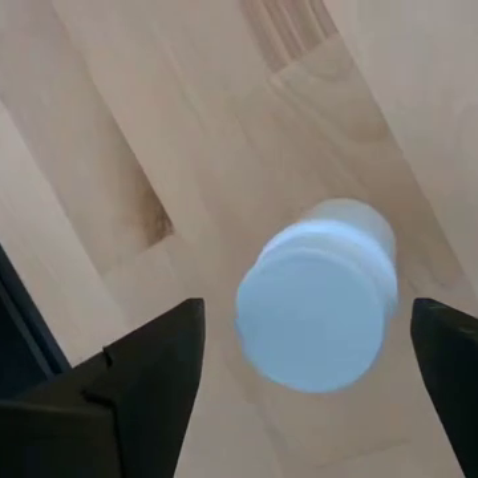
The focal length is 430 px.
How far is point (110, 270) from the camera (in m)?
0.193
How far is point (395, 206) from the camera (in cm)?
15.2
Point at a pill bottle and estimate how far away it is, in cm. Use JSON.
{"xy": [319, 310], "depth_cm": 9.4}
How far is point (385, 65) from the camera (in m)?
0.144
